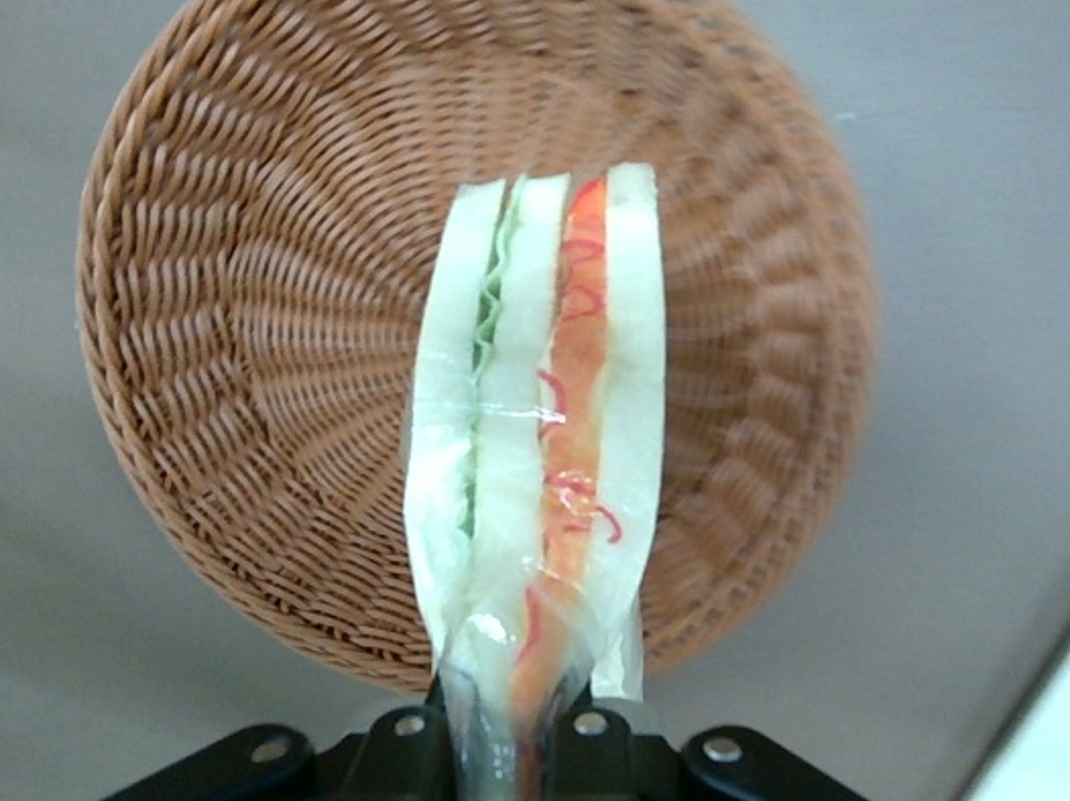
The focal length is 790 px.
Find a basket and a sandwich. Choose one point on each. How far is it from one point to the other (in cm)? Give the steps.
Basket: at (293, 318), depth ~ 33.0 cm
Sandwich: at (529, 470), depth ~ 13.9 cm
Offset in the image plane ~ 12.2 cm
Depth offset = 33.0 - 13.9 = 19.1 cm
Distance = sqrt(offset in the image plane**2 + depth offset**2) = sqrt(12.2**2 + 19.1**2) = 22.7 cm
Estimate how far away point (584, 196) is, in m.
0.168
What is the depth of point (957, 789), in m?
0.374
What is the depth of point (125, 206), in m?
0.287
